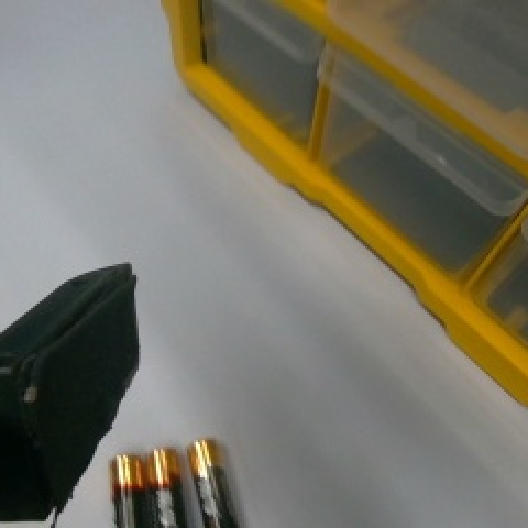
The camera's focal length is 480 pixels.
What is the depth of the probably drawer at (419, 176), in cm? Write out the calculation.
Real span ~ 11.1 cm
Opposite edges: (327, 107), (496, 234)
Span in the image = sqrt((496 - 327)**2 + (234 - 107)**2) = 211 px
Depth = focal length * real span / span in the image = 480 * 11.1 / 211 = 25.3 cm
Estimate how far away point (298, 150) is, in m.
0.305
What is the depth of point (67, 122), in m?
0.333
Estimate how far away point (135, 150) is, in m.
0.325
